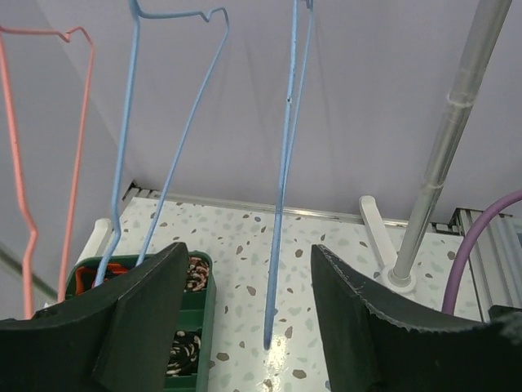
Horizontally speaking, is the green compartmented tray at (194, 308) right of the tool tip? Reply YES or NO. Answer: NO
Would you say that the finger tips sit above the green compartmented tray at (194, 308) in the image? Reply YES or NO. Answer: YES
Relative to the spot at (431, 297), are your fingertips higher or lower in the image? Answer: higher
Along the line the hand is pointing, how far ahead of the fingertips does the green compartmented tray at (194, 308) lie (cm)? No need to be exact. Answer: 14 cm
